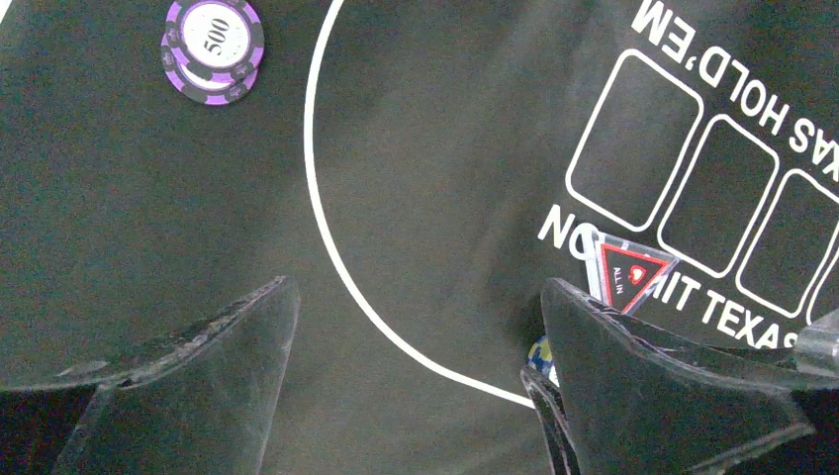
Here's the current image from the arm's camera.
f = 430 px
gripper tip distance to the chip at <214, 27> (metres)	0.146
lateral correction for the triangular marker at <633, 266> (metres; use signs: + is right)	+0.132
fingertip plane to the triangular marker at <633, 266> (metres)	0.069
